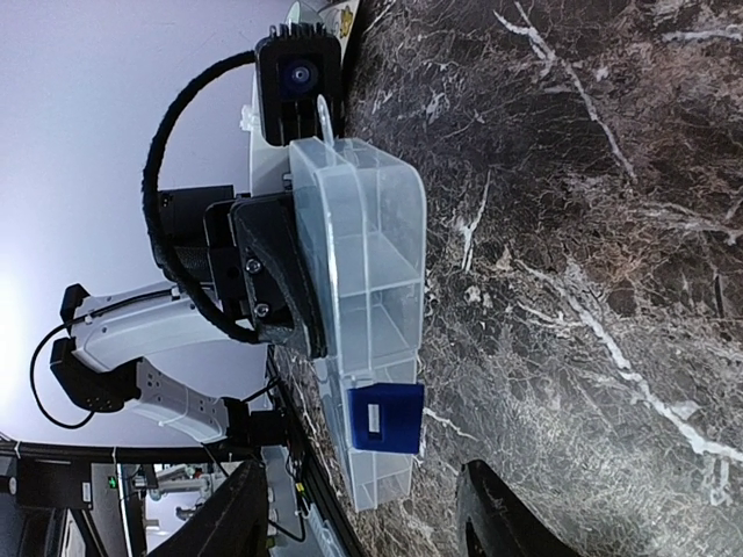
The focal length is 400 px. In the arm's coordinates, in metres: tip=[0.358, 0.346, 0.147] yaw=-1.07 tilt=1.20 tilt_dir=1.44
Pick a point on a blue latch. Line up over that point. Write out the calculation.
Blue latch: at (386, 411)
Going straight down, the gripper lands at: (624, 405)
Offset right in the image: about 0.001 m
Offset up in the image: about 0.019 m
Image right, in the arm's axes = (cos(yaw), sin(yaw)) = (cos(-1.07), sin(-1.07)) = (0.480, -0.877)
Image up, in the arm's axes = (-sin(yaw), cos(yaw)) = (0.877, 0.480)
Move = offset right * image right + offset up * image up = 0.001 * (0.480, -0.877) + 0.019 * (0.877, 0.480) = (0.017, 0.008) m
New position = tip + move = (0.358, 0.346) + (0.017, 0.008) = (0.375, 0.354) m
Distance to move = sqrt(0.017^2 + 0.008^2) = 0.019 m
Lined up before the move (within 0.02 m)? 0.019 < 0.02, so yes
